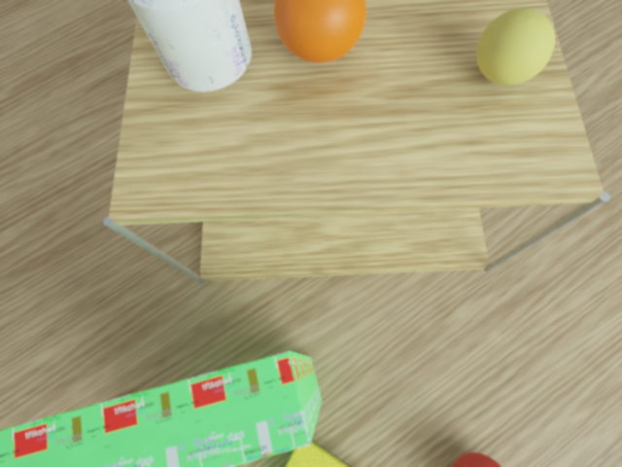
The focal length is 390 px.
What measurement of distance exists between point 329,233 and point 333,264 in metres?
0.047

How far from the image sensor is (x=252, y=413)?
24.7 cm

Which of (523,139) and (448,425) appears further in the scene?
(448,425)

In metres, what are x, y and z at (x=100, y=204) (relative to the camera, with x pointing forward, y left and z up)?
(0.633, 0.341, 0.046)

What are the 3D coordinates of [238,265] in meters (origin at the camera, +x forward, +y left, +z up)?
(0.577, 0.107, -0.047)

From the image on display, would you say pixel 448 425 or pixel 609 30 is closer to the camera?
pixel 448 425

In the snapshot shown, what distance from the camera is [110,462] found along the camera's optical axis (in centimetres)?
24.2

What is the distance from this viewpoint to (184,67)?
0.340 metres

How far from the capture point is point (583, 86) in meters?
0.658

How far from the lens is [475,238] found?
0.572m

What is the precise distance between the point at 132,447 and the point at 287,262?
35.1cm

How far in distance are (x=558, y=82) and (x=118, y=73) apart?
0.698m

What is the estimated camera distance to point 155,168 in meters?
0.352

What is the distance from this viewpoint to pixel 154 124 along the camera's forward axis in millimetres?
367

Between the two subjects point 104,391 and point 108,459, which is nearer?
point 108,459

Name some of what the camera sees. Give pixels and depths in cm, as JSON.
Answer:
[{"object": "box", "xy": [181, 421], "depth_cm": 24.8}, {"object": "ball", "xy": [515, 46], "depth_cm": 31.2}]

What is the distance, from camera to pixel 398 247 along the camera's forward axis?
1.880ft

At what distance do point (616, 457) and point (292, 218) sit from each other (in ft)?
1.707
